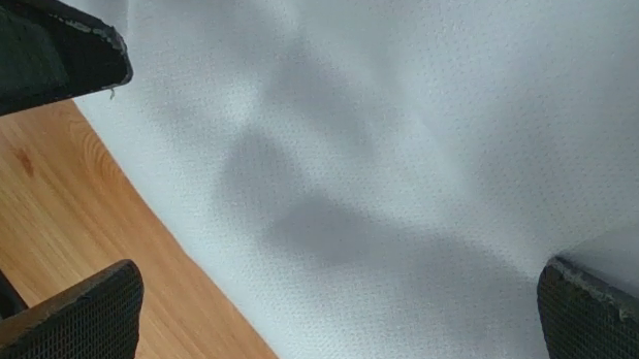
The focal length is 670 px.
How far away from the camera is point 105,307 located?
0.129 metres

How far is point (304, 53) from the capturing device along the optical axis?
0.550 feet

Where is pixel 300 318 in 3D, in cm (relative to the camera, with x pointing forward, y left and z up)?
(18.3, 0.5, -3.8)

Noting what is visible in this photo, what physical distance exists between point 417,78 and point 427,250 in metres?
0.042

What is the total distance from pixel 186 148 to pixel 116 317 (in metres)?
0.071

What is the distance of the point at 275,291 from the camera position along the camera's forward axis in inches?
7.36

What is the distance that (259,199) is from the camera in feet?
0.607

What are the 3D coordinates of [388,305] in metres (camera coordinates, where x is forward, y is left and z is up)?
(0.168, -0.018, -0.032)

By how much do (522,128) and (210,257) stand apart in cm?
10.5

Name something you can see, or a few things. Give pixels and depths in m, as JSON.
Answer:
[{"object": "shirt", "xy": [563, 38], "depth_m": 0.123}]

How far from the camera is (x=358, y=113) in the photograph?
0.162 metres

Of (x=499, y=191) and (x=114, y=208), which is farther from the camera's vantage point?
(x=114, y=208)

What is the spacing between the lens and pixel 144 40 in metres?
0.200

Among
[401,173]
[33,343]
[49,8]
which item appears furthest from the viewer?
[401,173]

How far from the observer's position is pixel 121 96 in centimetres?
20.8

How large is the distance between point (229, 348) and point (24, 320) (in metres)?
0.167

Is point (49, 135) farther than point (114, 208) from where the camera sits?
Yes

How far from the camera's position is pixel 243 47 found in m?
0.180
